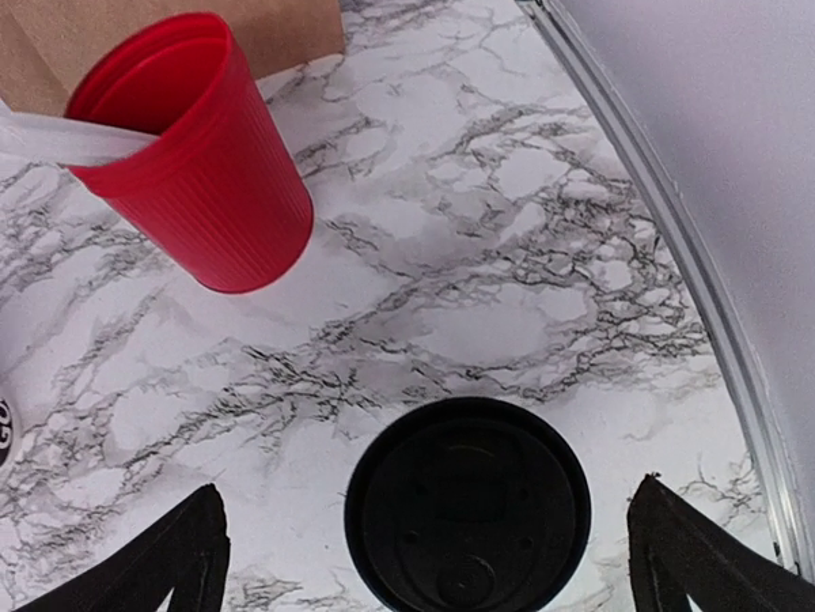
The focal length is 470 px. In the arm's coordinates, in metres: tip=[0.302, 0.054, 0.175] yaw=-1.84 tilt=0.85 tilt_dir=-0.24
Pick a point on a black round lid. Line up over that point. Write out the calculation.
Black round lid: at (469, 503)
Where the gripper would land: (433, 501)
Error right in the picture ≈ 0.012 m
Error up in the picture ≈ -0.001 m
Picture right, in the arm's axes = (cos(yaw), sin(yaw)) = (cos(-1.84), sin(-1.84)) = (-0.266, -0.964)
Picture up, in the arm's axes = (-sin(yaw), cos(yaw)) = (0.964, -0.266)
Move = error right × picture right + error up × picture up = 0.012 × (-0.266, -0.964) + (-0.001) × (0.964, -0.266) = (-0.004, -0.011) m
Target = tip + move = (0.302, 0.054) + (-0.004, -0.011) = (0.298, 0.043) m
Distance to move = √((-0.004)² + (-0.011)²) = 0.012 m
Lined up before moving (within 0.02 m)? 0.012 < 0.02, so yes
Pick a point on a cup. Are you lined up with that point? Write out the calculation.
Cup: at (215, 191)
Where the gripper would land: (433, 501)
Error right in the picture ≈ -0.105 m
Error up in the picture ≈ 0.137 m
Picture right, in the arm's axes = (cos(yaw), sin(yaw)) = (cos(-1.84), sin(-1.84)) = (-0.266, -0.964)
Picture up, in the arm's axes = (-sin(yaw), cos(yaw)) = (0.964, -0.266)
Move = error right × picture right + error up × picture up = -0.105 × (-0.266, -0.964) + 0.137 × (0.964, -0.266) = (0.160, 0.065) m
Target = tip + move = (0.302, 0.054) + (0.160, 0.065) = (0.462, 0.119) m
Distance to move = √(0.160² + 0.065²) = 0.173 m
Lined up (within 0.02 m)? 0.173 ≥ 0.02, so no
